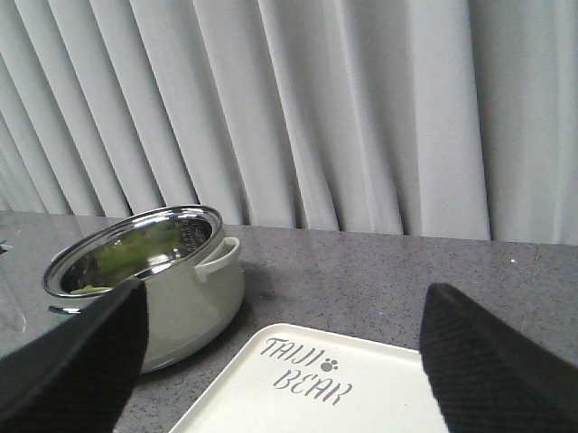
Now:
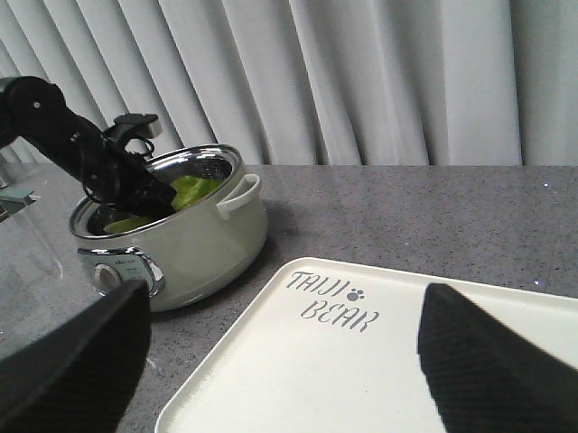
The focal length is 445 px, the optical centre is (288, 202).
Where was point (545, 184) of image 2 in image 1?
[512, 260]
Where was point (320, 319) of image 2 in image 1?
[293, 390]
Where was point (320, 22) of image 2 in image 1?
[304, 96]
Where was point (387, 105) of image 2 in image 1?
[365, 176]
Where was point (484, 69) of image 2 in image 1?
[454, 149]
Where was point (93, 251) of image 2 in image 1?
[64, 309]
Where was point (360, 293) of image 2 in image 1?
[334, 363]
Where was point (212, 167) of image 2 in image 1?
[193, 227]
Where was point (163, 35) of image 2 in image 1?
[154, 97]
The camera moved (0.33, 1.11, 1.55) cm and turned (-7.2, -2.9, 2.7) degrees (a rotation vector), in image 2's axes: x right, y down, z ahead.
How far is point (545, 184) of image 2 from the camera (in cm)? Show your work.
Match in image 1: (512, 260)
Lens distortion: small
With the camera's turn undone = (512, 260) rotated by (7.2, 2.9, -2.7) degrees = (541, 193)
Disparity in y = 193 - 184 = 9 px, too small to triangulate
Depth ≈ 60.4 cm
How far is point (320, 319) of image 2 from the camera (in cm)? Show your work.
Match in image 1: (293, 390)
Lens distortion: small
With the camera's turn undone = (293, 390) rotated by (7.2, 2.9, -2.7) degrees = (322, 327)
Disparity in y = 327 - 319 = 8 px, too small to triangulate
Depth ≈ 48.8 cm
